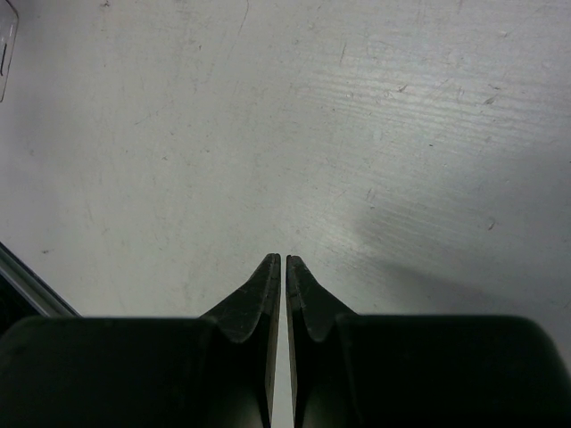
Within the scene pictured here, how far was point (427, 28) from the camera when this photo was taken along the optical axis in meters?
0.150

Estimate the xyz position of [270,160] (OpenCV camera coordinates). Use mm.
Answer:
(-7, -30, 204)

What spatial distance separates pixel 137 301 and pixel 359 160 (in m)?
0.225

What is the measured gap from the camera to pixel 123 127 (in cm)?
27.4

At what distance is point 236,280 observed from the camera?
9.08 inches

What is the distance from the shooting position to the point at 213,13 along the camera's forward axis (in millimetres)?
212

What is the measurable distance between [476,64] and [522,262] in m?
0.083

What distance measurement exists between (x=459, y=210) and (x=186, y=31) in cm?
19.6

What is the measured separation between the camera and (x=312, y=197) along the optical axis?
192 mm

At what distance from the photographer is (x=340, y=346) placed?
0.036 meters

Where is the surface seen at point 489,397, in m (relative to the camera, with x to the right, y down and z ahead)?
(0.017, 0.016, 0.029)

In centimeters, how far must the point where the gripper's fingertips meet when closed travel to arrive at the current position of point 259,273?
3.4

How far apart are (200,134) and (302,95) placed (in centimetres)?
7.9

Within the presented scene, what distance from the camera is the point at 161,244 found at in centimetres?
26.8

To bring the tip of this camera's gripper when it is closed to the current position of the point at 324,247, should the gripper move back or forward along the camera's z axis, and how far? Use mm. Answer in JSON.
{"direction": "forward", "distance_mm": 43}

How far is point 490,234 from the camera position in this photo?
0.485 ft

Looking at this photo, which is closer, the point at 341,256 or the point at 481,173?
the point at 481,173

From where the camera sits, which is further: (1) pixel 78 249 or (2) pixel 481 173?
(1) pixel 78 249

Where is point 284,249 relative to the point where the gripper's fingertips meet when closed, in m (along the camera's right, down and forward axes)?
(0.003, 0.003, 0.057)

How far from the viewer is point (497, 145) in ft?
0.466

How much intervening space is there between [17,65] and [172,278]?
29.0 cm

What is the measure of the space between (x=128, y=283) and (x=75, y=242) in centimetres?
8.6

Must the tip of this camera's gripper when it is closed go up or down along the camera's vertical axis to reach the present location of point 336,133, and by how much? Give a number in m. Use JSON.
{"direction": "up", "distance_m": 0.059}

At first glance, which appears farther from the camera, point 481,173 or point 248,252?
point 248,252

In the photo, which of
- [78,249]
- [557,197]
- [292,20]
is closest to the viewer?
[557,197]

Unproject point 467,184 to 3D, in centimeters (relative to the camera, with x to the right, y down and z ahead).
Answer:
(7.9, -1.2, 15.0)

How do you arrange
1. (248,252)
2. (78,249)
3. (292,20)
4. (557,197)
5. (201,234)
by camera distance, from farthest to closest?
(78,249) → (201,234) → (248,252) → (292,20) → (557,197)
